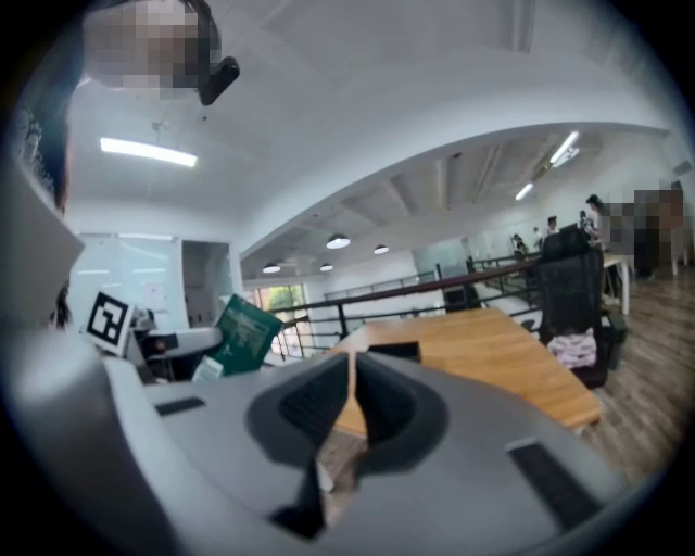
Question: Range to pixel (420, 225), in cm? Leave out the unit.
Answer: 628.3

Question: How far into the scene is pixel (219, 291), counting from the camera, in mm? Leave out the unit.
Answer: 2813

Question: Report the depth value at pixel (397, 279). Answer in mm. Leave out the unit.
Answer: 6661

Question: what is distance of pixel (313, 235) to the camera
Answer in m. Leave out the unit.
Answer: 6.366

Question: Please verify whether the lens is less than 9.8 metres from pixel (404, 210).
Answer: Yes.

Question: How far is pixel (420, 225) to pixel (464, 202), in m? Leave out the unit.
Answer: 1.975

